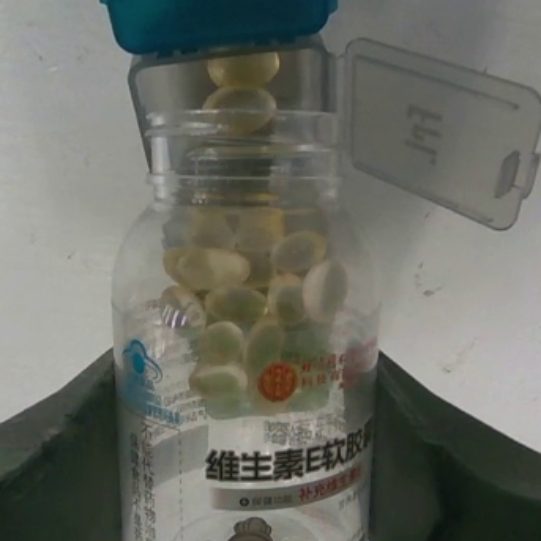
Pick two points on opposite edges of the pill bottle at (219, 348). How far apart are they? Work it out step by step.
Actual size ~ 4.8 cm
Opposite edges: (115, 348), (376, 348)
Apparent size = 376 - 115 = 261 px
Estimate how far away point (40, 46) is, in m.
0.13
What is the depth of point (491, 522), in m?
0.06
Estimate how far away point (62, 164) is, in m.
0.15
